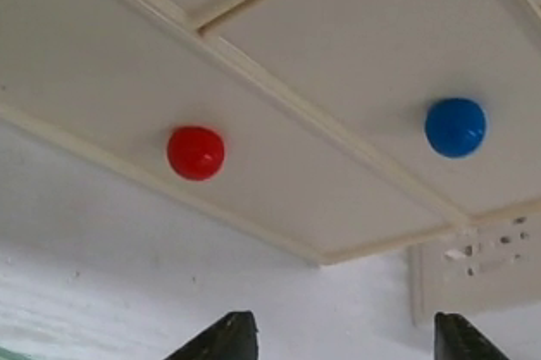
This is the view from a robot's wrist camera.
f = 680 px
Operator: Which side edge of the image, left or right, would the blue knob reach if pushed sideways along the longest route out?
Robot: left
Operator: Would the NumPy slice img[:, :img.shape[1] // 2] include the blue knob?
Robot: no
